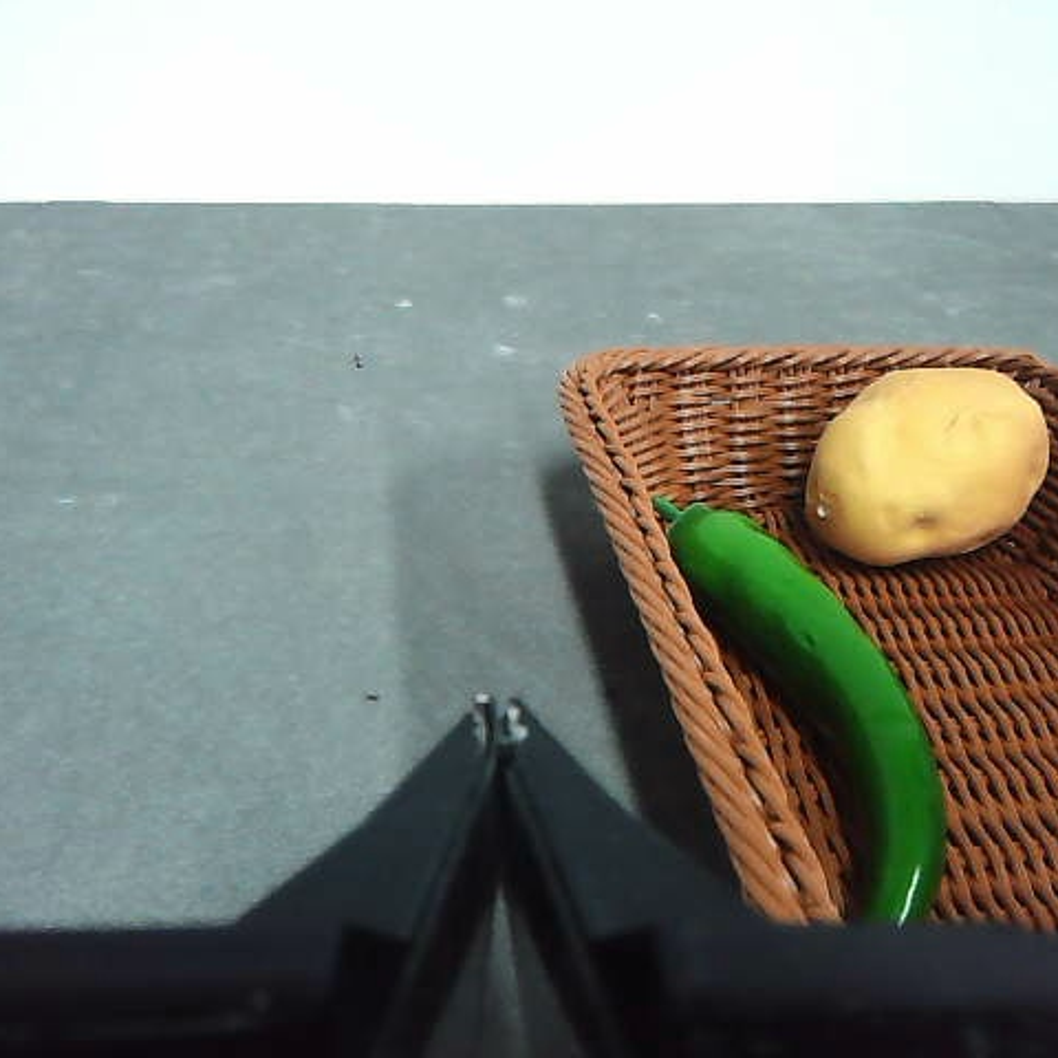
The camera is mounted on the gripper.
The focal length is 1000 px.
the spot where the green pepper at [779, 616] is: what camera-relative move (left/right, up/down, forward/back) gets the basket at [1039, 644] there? left: 9.1 centimeters, up: 1.2 centimeters and back: 3.5 centimeters
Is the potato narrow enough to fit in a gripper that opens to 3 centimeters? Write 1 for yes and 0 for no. 0
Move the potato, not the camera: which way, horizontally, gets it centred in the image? left
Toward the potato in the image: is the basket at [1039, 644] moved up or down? up
